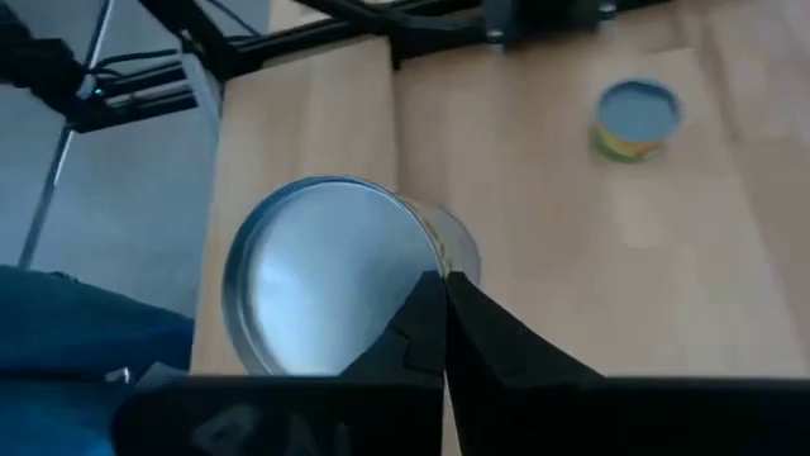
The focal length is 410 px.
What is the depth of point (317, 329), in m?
0.128
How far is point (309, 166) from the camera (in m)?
0.401
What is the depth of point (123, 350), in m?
0.820
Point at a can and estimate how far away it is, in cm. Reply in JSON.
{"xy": [637, 122], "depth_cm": 33.5}
